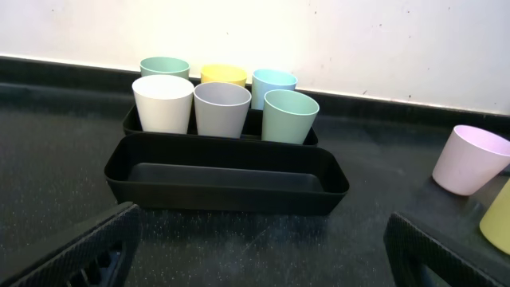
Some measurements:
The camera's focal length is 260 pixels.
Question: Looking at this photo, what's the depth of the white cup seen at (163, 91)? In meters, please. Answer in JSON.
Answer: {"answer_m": 0.366}

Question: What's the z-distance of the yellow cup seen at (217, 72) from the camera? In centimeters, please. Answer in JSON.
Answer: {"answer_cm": 46.0}

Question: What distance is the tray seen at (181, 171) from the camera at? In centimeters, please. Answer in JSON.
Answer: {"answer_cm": 34.2}

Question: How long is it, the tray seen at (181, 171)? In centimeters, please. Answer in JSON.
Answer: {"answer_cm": 27.6}

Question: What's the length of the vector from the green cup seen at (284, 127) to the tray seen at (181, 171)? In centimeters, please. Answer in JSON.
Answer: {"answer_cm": 15.1}

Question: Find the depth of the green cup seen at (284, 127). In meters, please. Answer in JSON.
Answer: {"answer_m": 0.356}

